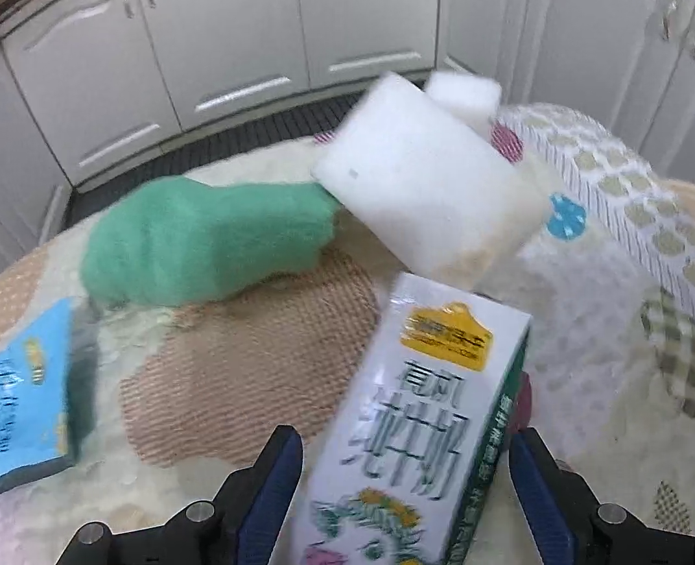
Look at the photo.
- Say whether the surface at (x=572, y=380) is located less than 30 centimetres from the camera that shot this. Answer in JSON.
- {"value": true}
- Say whether the surface at (x=313, y=18) is located less than 66 centimetres from the camera that shot this. Answer in JSON.
- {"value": false}
- Say whether the surface at (x=629, y=429) is located less than 6.8 centimetres from the camera that shot this. Answer in JSON.
- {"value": false}
